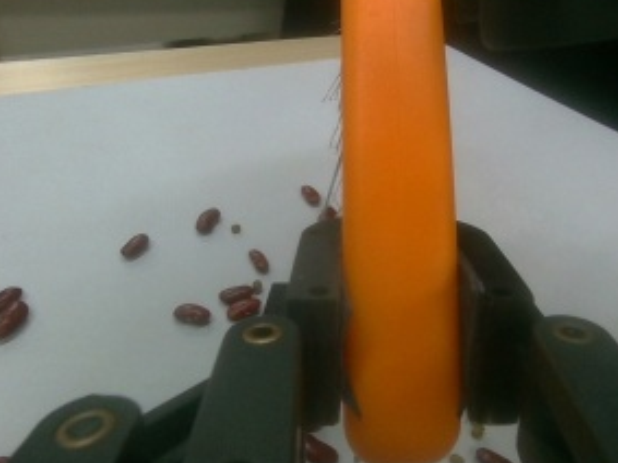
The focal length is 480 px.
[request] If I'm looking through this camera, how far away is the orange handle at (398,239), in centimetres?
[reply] 8.2cm
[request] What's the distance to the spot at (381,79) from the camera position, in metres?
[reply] 0.086m
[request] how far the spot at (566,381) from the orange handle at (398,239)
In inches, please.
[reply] 1.4in
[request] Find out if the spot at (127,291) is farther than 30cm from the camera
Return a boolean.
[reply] False
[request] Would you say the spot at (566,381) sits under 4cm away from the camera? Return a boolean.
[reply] False
